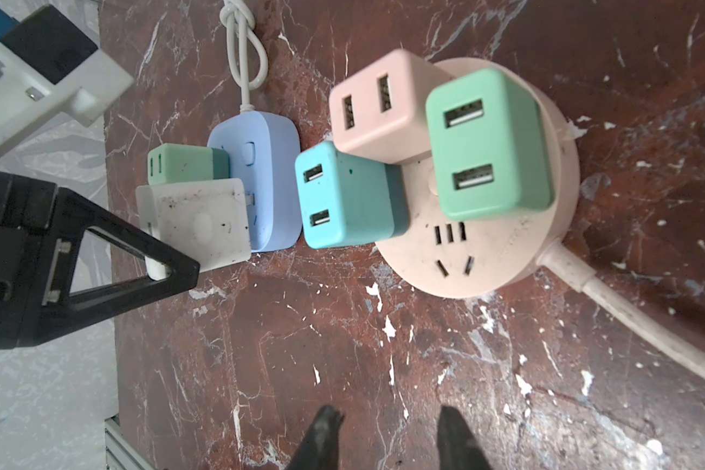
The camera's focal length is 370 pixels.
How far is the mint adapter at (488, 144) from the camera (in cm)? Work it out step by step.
Physical size ≈ 4.0 cm
Endpoints: (477, 70), (500, 216)
Apparent size = √((500 − 477)² + (216 − 70)²) = 148 px
Depth = focal length × physical size / apparent size = 370 × 4.0 / 148 = 10.0 cm
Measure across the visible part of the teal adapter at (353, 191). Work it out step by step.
Physical size ≈ 4.9 cm
Endpoints: (299, 199), (403, 184)
Apparent size = √((403 − 299)² + (199 − 184)²) = 105 px
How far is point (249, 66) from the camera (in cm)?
31.9
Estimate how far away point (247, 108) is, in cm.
30.5
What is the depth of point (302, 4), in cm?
27.4
